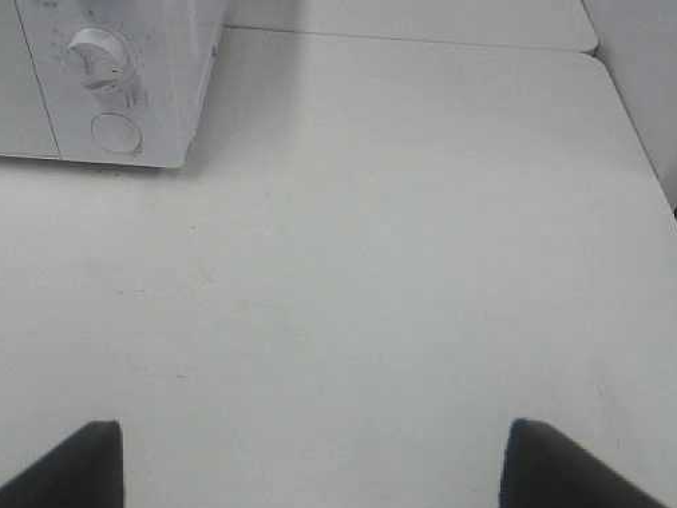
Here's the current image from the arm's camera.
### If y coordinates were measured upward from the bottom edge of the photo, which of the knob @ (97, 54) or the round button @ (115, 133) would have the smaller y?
the round button

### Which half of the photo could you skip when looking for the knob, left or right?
right

